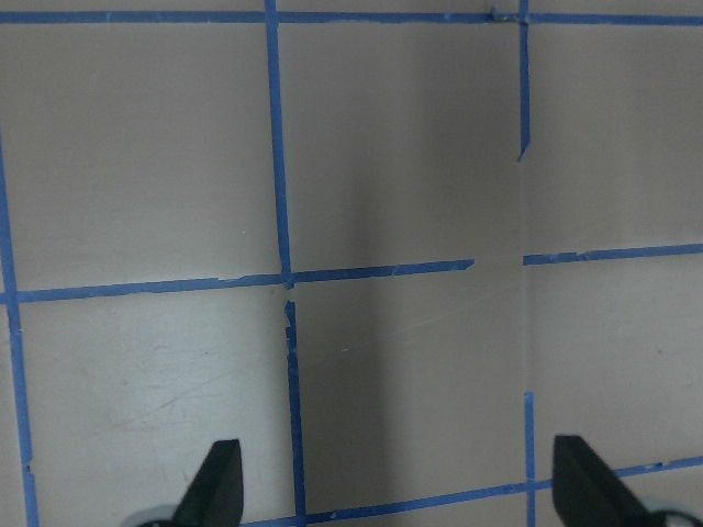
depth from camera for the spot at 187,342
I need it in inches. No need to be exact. 18 in
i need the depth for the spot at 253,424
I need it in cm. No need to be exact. 48 cm
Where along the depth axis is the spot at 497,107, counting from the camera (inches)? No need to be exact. 20 in
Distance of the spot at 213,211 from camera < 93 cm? yes
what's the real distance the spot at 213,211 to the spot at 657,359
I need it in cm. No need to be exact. 49 cm
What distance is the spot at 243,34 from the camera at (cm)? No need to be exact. 46 cm
